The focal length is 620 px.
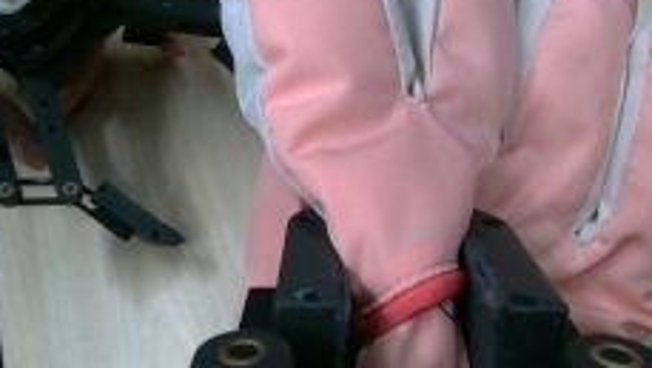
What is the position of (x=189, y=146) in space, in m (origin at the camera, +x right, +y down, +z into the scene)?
(-0.064, -0.017, 0.294)

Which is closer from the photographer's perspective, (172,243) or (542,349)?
(542,349)

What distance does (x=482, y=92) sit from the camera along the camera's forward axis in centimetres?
9.6

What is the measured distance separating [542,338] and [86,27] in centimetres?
22.2

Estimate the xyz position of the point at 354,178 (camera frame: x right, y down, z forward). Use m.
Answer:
(0.004, -0.001, 0.089)

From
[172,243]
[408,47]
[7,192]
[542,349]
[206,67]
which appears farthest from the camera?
[206,67]

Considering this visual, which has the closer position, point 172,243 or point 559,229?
point 559,229

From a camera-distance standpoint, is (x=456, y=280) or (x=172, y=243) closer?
(x=456, y=280)

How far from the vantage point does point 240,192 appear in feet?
0.90

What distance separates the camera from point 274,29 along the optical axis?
92mm

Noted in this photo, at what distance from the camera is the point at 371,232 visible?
0.287 feet

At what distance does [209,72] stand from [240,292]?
0.399ft

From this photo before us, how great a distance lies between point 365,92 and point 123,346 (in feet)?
0.66

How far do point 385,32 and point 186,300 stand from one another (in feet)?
0.62

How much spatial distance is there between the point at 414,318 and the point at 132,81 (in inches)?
10.85

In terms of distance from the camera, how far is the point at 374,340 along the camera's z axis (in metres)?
0.09

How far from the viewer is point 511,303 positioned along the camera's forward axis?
0.07 m

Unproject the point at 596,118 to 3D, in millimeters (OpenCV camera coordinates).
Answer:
(48, -12, 110)

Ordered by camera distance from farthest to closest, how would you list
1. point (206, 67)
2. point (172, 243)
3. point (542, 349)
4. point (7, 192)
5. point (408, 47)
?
point (206, 67) → point (172, 243) → point (7, 192) → point (408, 47) → point (542, 349)

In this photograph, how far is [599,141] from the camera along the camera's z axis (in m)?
0.11

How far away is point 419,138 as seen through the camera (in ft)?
0.30

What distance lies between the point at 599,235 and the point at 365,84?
0.05 metres

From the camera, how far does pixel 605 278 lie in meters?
0.10
